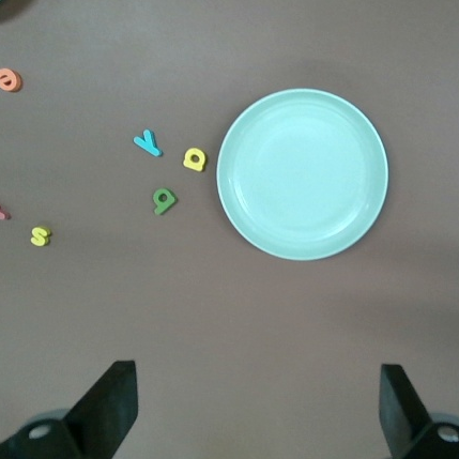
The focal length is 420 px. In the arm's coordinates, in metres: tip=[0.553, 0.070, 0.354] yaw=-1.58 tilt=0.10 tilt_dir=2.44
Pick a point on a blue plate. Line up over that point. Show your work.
Blue plate: pixel (304, 169)
Spot straight below the gripper: (295, 215)
Gap right in the image ≈ 0.010 m
Gap up in the image ≈ 0.057 m
Image right, in the arm's axes = (cos(yaw), sin(yaw)) = (cos(-1.58), sin(-1.58)) = (-0.009, -1.000)
Image up, in the arm's axes = (-sin(yaw), cos(yaw)) = (1.000, -0.009)
Move = gap right × image right + gap up × image up = 0.010 × (-0.009, -1.000) + 0.057 × (1.000, -0.009) = (0.057, -0.011) m
New position = tip + move = (0.553, 0.070) + (0.057, -0.011) = (0.610, 0.059) m
Length of the move = √(0.057² + (-0.011)²) = 0.058 m
Already lined up (within 0.02 m)? 0.058 ≥ 0.02, so no
